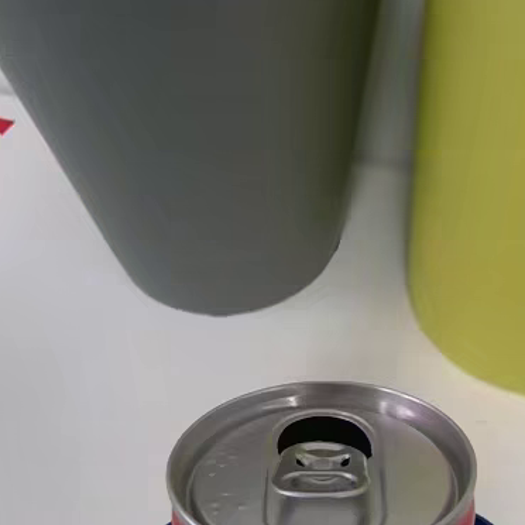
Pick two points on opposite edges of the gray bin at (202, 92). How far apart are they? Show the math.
Actual size ≈ 15.3 cm
Opposite edges: (17, 97), (361, 97)
Size in pixels = 361 - 17 = 344 px
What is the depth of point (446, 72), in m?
0.204
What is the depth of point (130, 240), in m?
0.292
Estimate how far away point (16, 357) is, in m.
0.327
